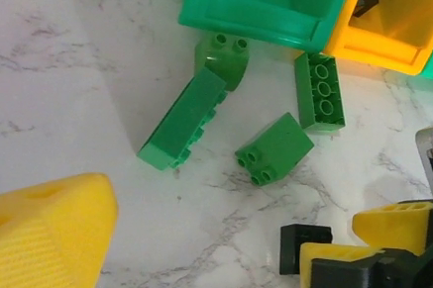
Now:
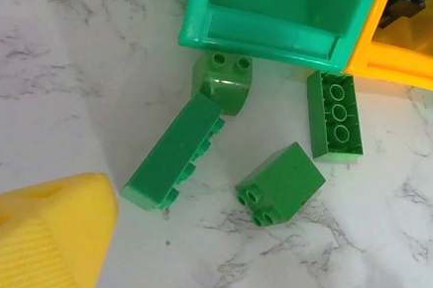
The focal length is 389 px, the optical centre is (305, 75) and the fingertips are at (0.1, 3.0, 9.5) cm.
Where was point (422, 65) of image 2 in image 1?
[392, 49]
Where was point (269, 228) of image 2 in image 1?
[265, 187]
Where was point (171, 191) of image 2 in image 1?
[184, 150]
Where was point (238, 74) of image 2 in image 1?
[237, 53]
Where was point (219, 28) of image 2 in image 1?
[219, 10]
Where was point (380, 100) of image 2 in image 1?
[359, 81]
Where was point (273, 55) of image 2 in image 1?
[265, 37]
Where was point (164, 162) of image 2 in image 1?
[176, 127]
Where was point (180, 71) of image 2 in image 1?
[184, 51]
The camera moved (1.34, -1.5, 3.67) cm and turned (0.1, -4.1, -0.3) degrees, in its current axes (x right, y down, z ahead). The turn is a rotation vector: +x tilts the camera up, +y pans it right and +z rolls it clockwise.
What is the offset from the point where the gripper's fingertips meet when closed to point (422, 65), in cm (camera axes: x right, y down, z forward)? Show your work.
In image 1: (392, 49)
Lens distortion: small
With the camera's turn undone = (392, 49) rotated by (-0.1, 4.1, 0.3) degrees = (422, 50)
Disparity in y = 50 − 65 = -15 px
Pixels from centre = 50 − 75 = -25 px
Depth = (focal length × move down − pixels from centre × move ahead) ÷ disparity = (389 × (-1.5) − (-25) × 3.67) ÷ (-15) = (-583.5 − (-91.75)) ÷ (-15) = -491.75 ÷ (-15) = 32.8 cm
Right of the camera = (x − centre x) × depth ÷ focal length = (422 − 305) × 32.8 ÷ 389 = 9.9 cm
Down from the camera = (y − centre y) × depth ÷ focal length = (65 − 75) × 32.8 ÷ 389 = -0.8 cm
From the fingertips = (right, down, depth) − fingertips = (9.9, -0.8, 32.8) − (0.1, 3.0, 9.5) = (9.8, -3.8, 23.3) cm
Between the fingers? no
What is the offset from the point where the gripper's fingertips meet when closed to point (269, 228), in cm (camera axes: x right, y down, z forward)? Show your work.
In image 1: (265, 187)
Lens distortion: small
With the camera's turn undone = (265, 187) rotated by (-0.1, 4.1, 0.3) degrees = (292, 187)
Disparity in y = 187 − 228 = -41 px
Pixels from centre = 187 − 75 = 112 px
Depth = (focal length × move down − pixels from centre × move ahead) ÷ disparity = (389 × (-1.5) − 112 × 3.67) ÷ (-41) = (-583.5 − 411.04) ÷ (-41) = -994.54 ÷ (-41) = 24.3 cm
Right of the camera = (x − centre x) × depth ÷ focal length = (269 − 305) × 24.3 ÷ 389 = -2.2 cm
Down from the camera = (y − centre y) × depth ÷ focal length = (228 − 75) × 24.3 ÷ 389 = 9.6 cm
From the fingertips = (right, down, depth) − fingertips = (-2.2, 9.6, 24.3) − (0.1, 3.0, 9.5) = (-2.3, 6.6, 14.8) cm
Between the fingers? no
